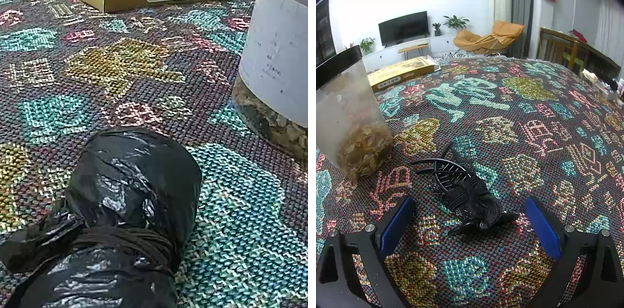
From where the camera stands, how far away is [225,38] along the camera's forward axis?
287 millimetres

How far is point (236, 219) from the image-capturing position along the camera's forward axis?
0.432 feet

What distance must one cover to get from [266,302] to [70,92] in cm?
14.1

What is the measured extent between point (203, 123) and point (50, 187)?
85mm

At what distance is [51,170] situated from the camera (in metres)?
0.137

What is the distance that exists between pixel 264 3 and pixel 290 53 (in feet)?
0.099

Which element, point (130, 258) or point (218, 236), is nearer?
point (130, 258)

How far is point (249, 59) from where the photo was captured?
17.2cm

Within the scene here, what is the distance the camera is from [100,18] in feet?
0.918

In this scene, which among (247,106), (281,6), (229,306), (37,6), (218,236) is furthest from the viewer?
(37,6)

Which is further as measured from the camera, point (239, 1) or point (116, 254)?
point (239, 1)

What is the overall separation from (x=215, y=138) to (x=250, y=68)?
4.2cm

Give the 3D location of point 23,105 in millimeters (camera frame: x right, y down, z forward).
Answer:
(-66, -27, 169)

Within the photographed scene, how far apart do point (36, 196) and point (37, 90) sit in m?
0.078

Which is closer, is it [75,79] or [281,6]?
[281,6]

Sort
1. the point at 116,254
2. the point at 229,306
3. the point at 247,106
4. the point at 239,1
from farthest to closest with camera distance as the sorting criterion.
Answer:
the point at 239,1
the point at 247,106
the point at 229,306
the point at 116,254

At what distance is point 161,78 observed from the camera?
0.208 m

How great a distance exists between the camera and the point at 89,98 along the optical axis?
0.591ft

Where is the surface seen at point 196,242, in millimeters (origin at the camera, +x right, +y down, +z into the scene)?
(16, 31, 120)

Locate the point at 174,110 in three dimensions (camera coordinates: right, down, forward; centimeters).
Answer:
(1.1, -2.3, 18.1)

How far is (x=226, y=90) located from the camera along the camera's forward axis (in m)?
0.207

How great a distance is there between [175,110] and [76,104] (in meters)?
0.052

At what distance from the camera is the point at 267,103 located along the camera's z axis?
16.5cm
